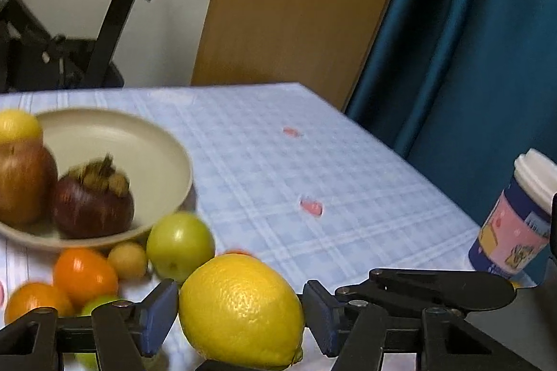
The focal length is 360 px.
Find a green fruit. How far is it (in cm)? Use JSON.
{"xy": [181, 246], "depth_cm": 21.8}
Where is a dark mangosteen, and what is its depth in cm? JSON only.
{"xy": [93, 205], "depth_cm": 20.7}
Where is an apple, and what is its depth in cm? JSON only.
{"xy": [14, 181], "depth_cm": 19.8}
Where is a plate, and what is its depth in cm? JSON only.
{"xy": [150, 139], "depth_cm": 34.2}
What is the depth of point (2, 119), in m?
0.24
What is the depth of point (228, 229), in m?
0.29
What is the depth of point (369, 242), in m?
0.33
